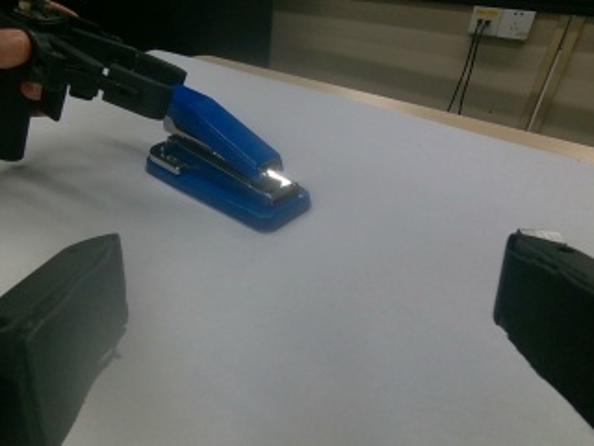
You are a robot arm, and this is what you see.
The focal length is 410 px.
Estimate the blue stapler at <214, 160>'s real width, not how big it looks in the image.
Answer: About 2.2 in across.
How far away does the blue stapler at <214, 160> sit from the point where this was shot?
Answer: Roughly 11.1 in from the viewpoint.
